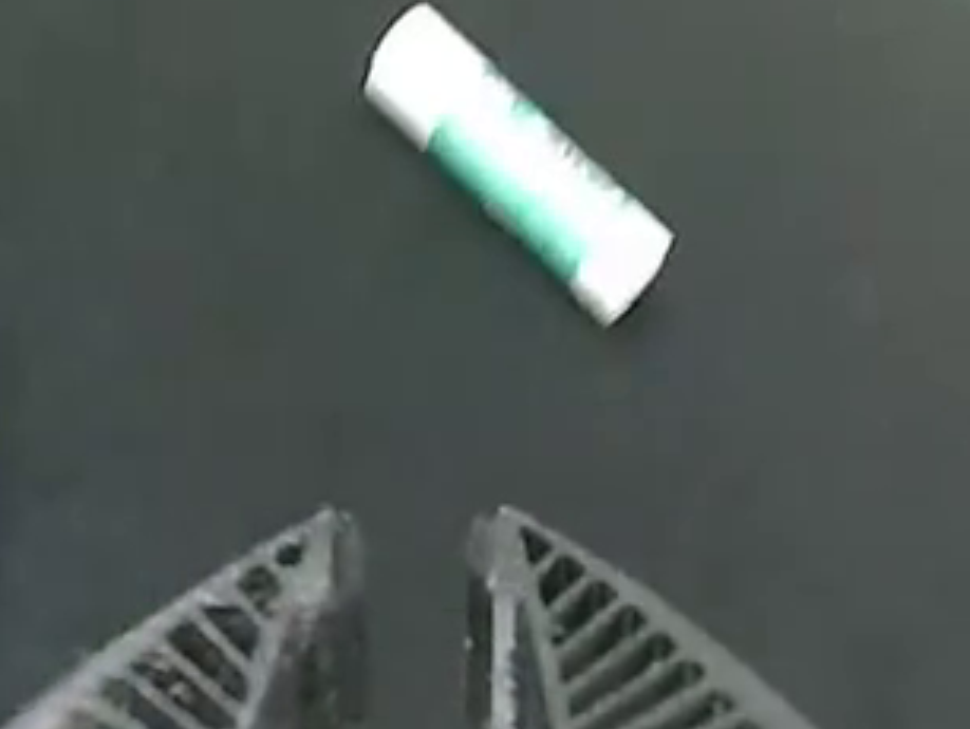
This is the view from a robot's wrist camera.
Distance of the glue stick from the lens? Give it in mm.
317 millimeters
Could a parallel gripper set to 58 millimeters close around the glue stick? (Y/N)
Y
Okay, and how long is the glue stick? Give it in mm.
84 millimeters
